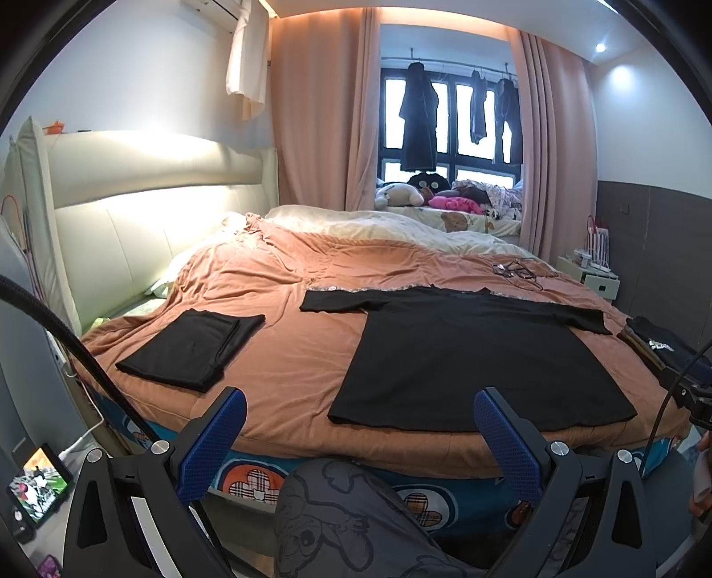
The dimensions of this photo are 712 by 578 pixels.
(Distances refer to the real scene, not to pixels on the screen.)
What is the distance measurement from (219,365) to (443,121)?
2923 mm

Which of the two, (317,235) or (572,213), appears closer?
(317,235)

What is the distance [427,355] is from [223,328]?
1.435 feet

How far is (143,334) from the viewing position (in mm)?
502

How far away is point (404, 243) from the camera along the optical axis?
1245 mm

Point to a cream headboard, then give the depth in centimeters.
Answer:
[133, 214], 68.5 centimeters

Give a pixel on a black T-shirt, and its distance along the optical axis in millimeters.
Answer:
[472,356], 493 millimeters

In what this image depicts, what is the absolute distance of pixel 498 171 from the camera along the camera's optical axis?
2335 millimetres

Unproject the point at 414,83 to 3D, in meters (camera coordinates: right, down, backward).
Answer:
(0.477, -1.721, -1.786)

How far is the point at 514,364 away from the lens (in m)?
0.457

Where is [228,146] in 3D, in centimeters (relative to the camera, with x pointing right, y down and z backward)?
(-75.1, -86.1, -135.5)

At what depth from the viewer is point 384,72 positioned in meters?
2.173

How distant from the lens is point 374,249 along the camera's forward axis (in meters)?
1.235

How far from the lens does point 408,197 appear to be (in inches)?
73.47

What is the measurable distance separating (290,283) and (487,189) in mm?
1735

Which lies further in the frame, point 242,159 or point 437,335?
point 242,159

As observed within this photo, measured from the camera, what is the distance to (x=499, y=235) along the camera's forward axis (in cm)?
179.1

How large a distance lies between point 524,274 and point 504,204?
3.289ft

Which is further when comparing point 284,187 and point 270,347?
point 284,187

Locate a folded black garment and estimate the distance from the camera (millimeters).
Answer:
(191, 347), 460 millimeters

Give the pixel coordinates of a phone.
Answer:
(35,485)
